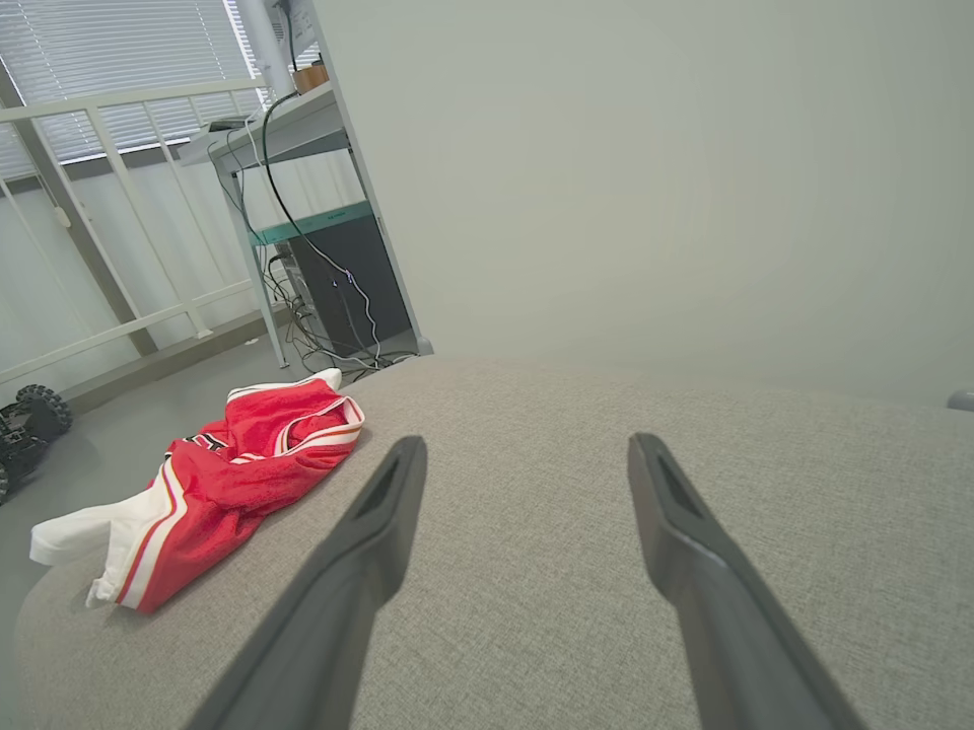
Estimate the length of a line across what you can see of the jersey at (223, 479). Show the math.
Actual size ≈ 20.8 cm
Edges: (104, 561), (346, 395)
Apparent size = sqrt((346 - 104)^2 + (561 - 395)^2) = 293 px
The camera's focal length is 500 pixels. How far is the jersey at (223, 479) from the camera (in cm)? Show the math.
Distance = focal length * actual size / apparent size = 500 * 20.8 / 293 = 35.5 cm
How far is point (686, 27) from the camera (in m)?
0.54
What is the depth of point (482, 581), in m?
0.27
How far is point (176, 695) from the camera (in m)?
0.26
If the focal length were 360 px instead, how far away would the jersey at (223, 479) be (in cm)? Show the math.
Distance = focal length * actual size / apparent size = 360 * 20.8 / 293 = 25.6 cm
